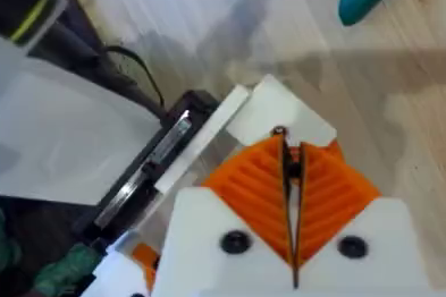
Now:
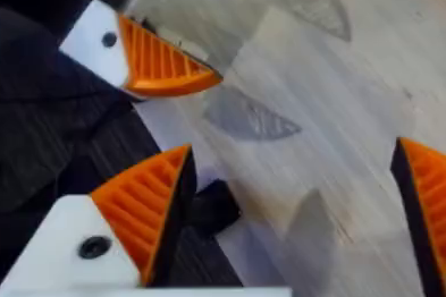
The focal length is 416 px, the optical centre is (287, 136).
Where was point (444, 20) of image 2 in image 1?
[437, 181]
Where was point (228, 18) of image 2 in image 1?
hidden
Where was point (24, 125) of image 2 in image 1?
out of view
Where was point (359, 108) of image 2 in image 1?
hidden
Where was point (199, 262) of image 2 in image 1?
hidden
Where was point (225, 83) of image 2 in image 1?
hidden
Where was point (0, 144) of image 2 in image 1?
out of view
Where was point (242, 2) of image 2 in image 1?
hidden
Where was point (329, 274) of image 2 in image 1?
out of view
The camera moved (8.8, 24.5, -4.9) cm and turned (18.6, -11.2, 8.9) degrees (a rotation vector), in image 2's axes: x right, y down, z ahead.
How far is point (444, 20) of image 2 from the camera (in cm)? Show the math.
Match in image 1: (437, 181)
Lens distortion: small
Corrected for the turn = (437, 181) rotated by (-18.6, 11.2, -8.9) degrees = (575, 304)
Parallax in y = 304 - 20 = 284 px
Pixels from centre = 304 - 136 = 168 px
Depth = (focal length * move down - pixels from centre * move ahead) / parallax = (416 * 24.5 - 168 * (-4.9)) / 284 = (10192 - (-823.2)) / 284 = 11015.2 / 284 = 38.8 cm
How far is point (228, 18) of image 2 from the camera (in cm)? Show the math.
Match in image 1: hidden, so can't triangulate
Depth by eye: about 45.2 cm
